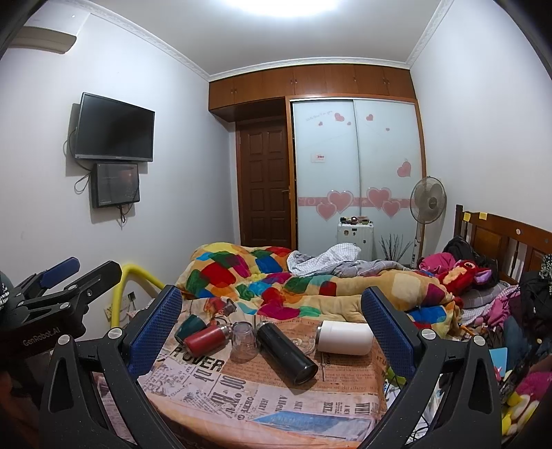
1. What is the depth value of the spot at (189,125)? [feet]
6.7 feet
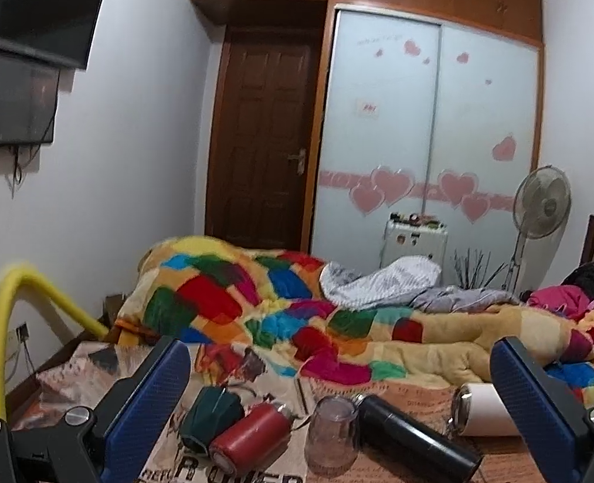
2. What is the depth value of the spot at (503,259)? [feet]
7.2 feet
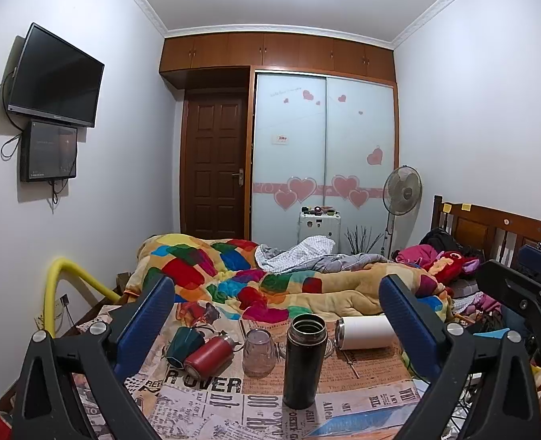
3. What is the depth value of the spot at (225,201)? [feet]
9.9 feet
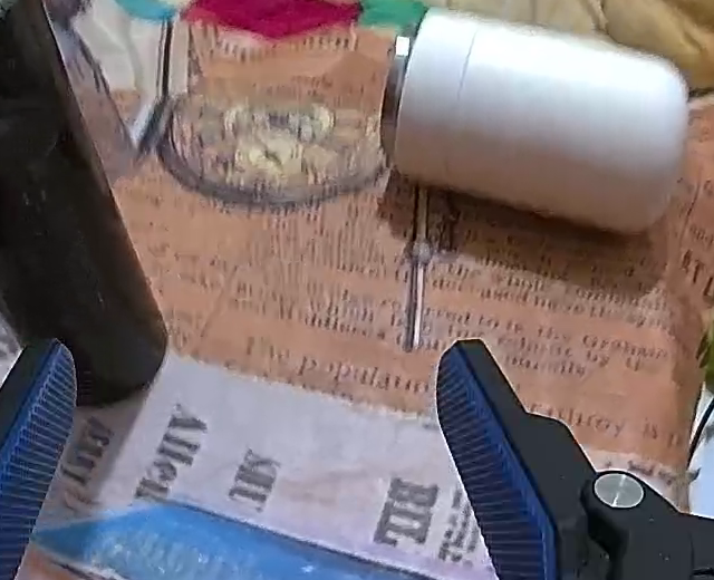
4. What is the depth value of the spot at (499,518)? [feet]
0.3 feet
